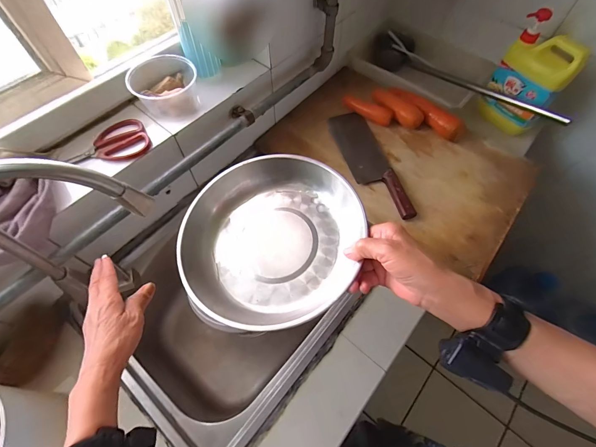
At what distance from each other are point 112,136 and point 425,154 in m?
0.65

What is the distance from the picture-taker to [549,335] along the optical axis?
30.7 centimetres

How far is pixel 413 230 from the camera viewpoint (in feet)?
2.09

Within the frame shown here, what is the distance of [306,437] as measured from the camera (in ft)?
2.05

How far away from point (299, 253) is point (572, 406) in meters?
0.35

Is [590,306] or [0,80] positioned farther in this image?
[590,306]

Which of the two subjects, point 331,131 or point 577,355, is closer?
point 577,355

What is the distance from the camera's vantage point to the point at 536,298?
1.21 metres

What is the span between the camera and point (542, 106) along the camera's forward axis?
68.2cm

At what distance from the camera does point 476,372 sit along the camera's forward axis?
12.45 inches

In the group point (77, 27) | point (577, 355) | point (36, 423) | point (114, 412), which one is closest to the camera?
point (577, 355)

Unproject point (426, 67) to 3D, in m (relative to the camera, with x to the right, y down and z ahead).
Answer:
(0.351, -0.427, 0.832)

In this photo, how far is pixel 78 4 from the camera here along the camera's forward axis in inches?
20.47

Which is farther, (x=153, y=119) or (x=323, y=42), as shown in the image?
(x=323, y=42)

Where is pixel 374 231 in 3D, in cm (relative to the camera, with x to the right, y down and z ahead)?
(9.5, 0.9, 38.5)

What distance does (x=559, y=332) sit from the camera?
0.31 meters

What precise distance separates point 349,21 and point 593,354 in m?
0.81

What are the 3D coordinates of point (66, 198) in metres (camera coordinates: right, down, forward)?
(-0.362, -0.041, 0.495)

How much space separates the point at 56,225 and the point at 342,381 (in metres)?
0.54

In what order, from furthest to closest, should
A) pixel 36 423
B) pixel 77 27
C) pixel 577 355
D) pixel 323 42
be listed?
pixel 323 42, pixel 77 27, pixel 36 423, pixel 577 355

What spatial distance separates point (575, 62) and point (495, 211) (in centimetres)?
32.6

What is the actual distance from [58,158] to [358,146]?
22.65 inches

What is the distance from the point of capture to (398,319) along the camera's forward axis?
1.885 feet
